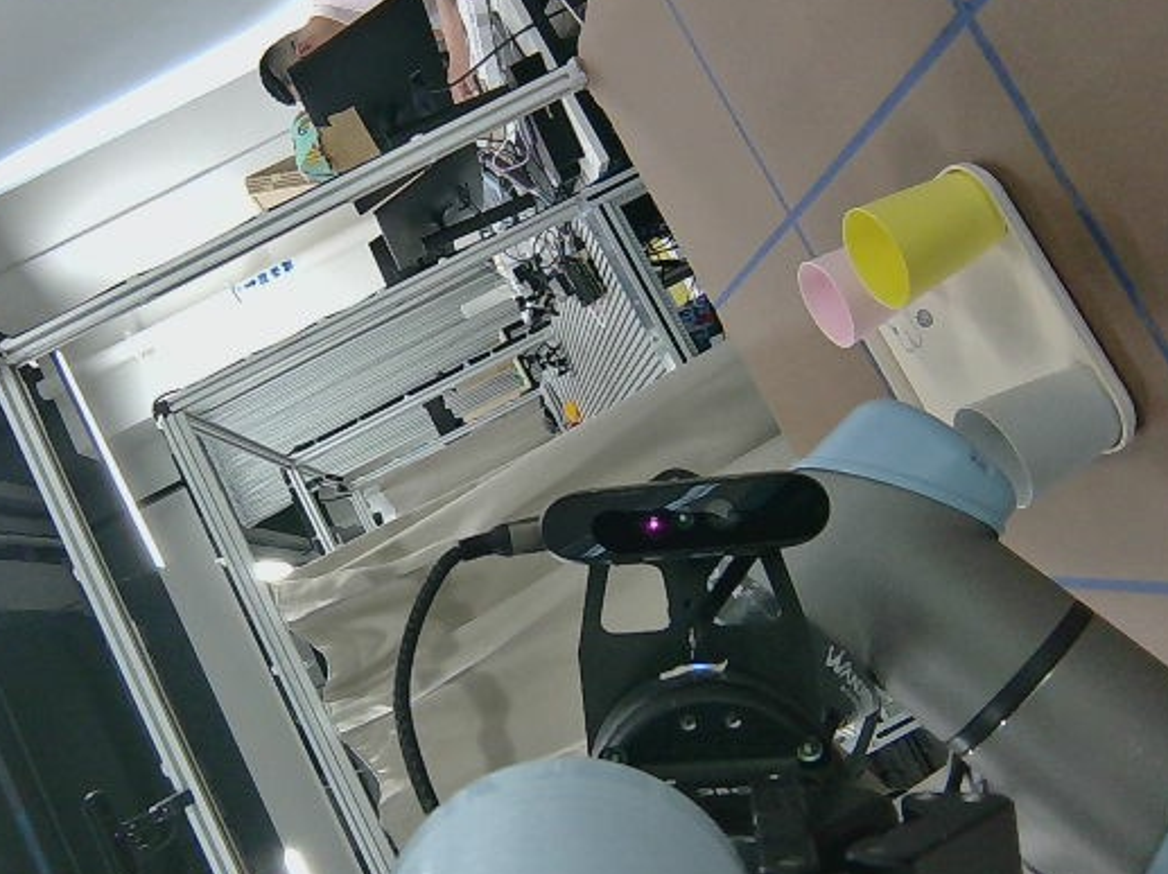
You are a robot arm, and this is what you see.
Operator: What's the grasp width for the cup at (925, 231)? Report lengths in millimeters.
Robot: 65
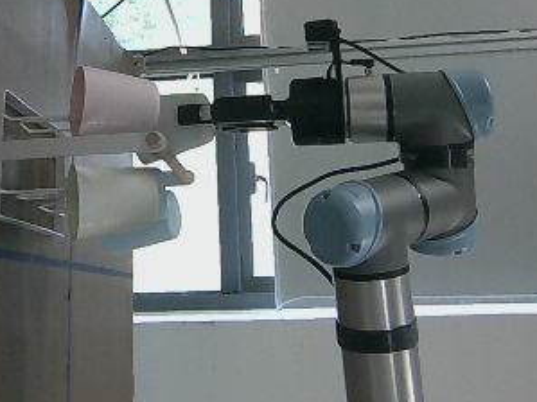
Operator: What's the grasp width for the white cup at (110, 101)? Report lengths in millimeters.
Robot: 62
